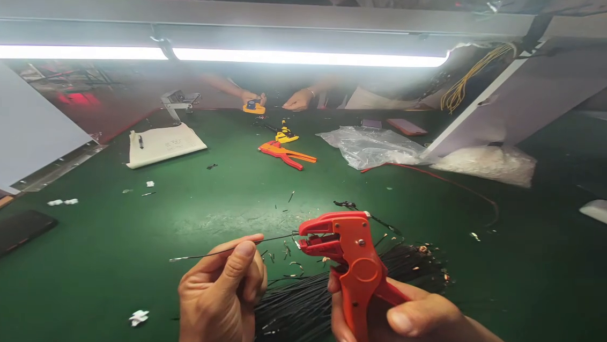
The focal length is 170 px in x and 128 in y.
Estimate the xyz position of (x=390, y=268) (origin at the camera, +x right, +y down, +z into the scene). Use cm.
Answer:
(12.7, 19.1, 27.9)

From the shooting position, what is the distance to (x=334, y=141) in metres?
0.52

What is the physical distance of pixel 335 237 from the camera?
0.551 feet

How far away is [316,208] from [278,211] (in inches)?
3.03

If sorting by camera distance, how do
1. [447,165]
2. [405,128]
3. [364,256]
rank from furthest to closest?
[405,128] → [447,165] → [364,256]

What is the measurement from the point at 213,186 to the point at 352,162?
1.180 feet

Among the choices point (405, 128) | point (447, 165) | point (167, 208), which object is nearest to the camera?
point (167, 208)

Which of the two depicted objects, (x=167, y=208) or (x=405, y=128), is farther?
(x=405, y=128)

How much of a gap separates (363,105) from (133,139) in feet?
3.61

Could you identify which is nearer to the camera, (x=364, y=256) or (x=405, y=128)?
(x=364, y=256)

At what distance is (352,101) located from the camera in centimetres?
103.1

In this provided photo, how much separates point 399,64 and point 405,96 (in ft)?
2.86

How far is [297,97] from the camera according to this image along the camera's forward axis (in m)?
0.58

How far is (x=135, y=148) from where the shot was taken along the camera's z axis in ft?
1.50

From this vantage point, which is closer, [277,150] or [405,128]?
[277,150]

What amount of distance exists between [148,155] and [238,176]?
277 mm

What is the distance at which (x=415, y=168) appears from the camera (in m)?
0.48

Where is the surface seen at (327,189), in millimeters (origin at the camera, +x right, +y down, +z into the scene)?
(55, 55, 403)

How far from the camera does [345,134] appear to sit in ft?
1.72

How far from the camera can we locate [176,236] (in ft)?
0.95

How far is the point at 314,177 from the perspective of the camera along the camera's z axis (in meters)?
0.43

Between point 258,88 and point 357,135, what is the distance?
48.3cm

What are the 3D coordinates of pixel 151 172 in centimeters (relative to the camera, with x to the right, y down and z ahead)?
(-38.8, 0.5, 40.5)
